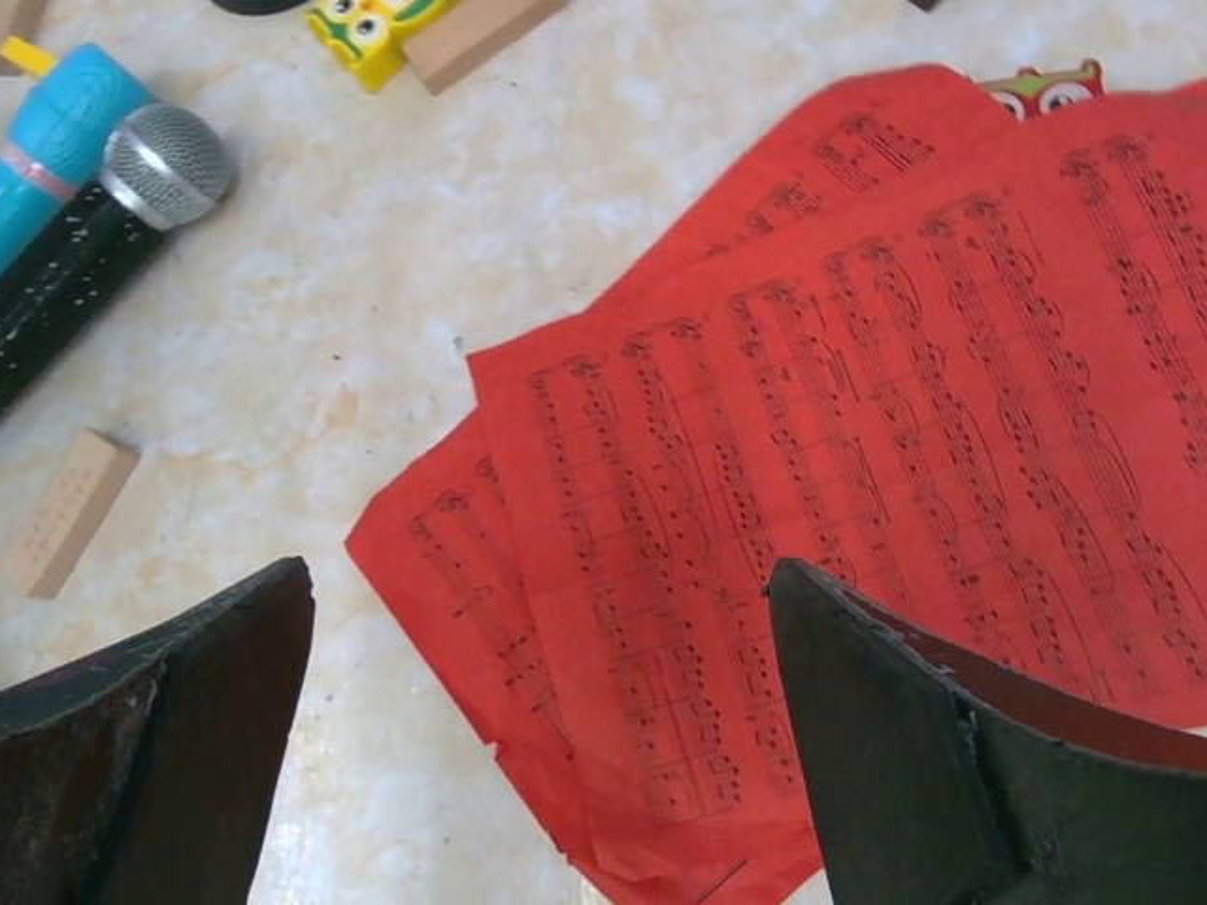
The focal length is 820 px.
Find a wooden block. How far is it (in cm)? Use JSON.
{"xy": [42, 555], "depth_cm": 35.8}
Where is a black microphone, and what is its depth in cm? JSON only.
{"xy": [159, 187], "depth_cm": 35.4}
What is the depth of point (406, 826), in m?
0.306
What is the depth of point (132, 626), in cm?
35.3
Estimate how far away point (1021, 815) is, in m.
0.069
